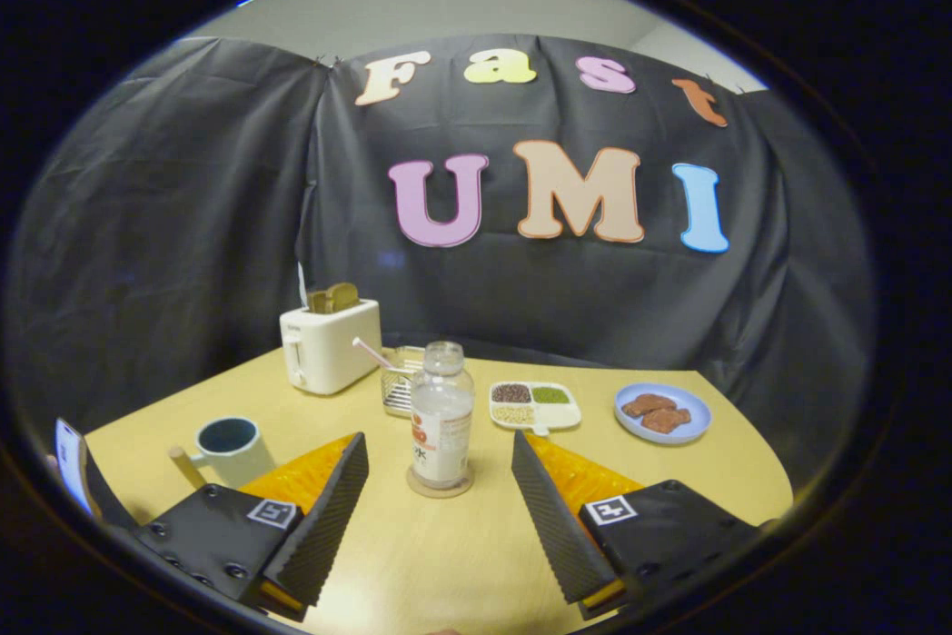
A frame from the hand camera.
In the frame, which way do you look from the round coaster at [417, 485] to find the bottle: down or up?
Up
Is the width of the bottle larger than 0.079 metres? Reply YES or NO.
NO
Which way does the bottle need to move relative to the camera to reach the white toaster, farther or closer?
Farther
